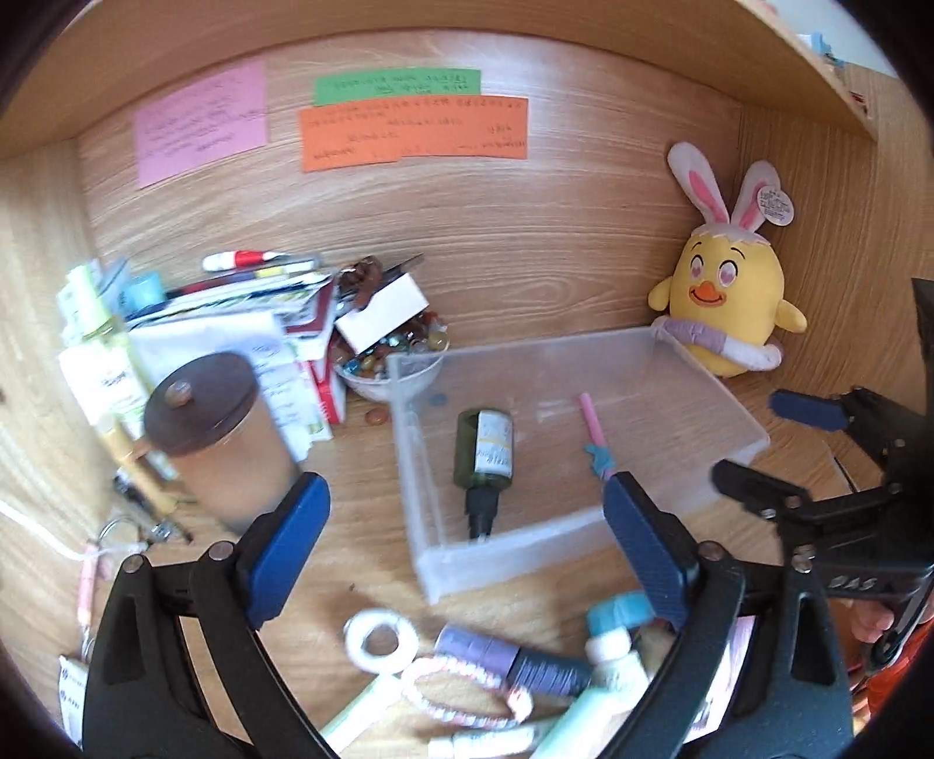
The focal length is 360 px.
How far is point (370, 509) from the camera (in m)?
0.247
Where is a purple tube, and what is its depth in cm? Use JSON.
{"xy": [543, 673], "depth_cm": 13.7}
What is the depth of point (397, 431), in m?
0.205
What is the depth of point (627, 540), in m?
0.085
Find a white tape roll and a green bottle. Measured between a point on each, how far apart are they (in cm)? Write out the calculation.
White tape roll: pixel (358, 628), depth ≈ 15.7 cm
Green bottle: pixel (484, 431), depth ≈ 23.8 cm
Difference across the image ≈ 12.6 cm
Depth difference = 23.8 − 15.7 = 8.1 cm
Distance = √(difference across the image² + depth difference²) = √(12.6² + 8.1²) = 15.0 cm
